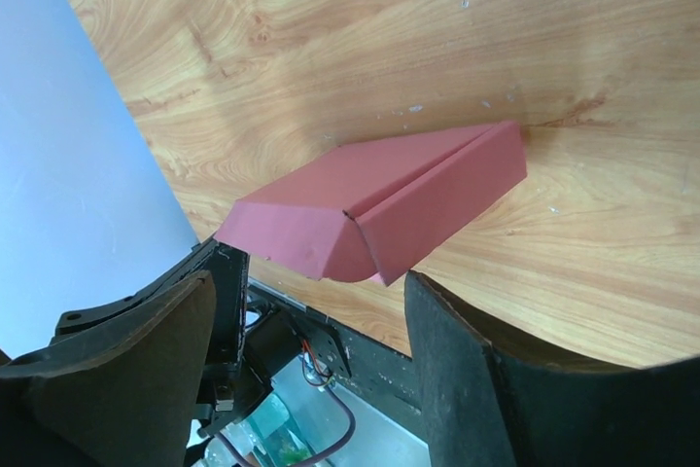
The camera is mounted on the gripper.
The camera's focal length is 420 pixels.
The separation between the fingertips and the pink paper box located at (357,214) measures 3.4 cm.
